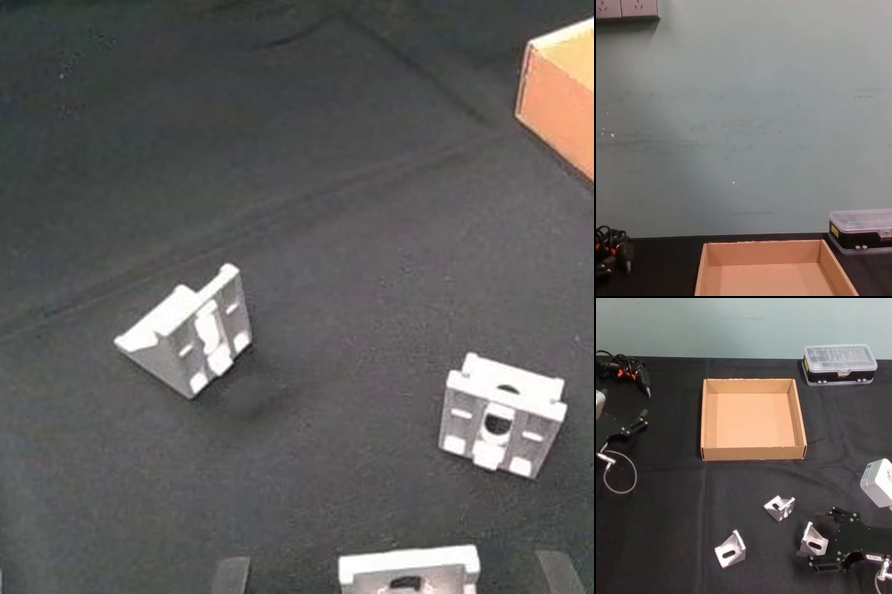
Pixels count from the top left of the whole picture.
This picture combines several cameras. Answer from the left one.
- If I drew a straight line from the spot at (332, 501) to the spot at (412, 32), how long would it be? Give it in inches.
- 11.3 in
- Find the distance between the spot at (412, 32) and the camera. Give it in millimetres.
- 403 mm
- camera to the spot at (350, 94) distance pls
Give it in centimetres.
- 36.8 cm
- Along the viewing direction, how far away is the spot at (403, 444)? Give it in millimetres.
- 236 mm
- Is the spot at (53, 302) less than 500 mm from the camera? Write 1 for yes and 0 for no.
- 1
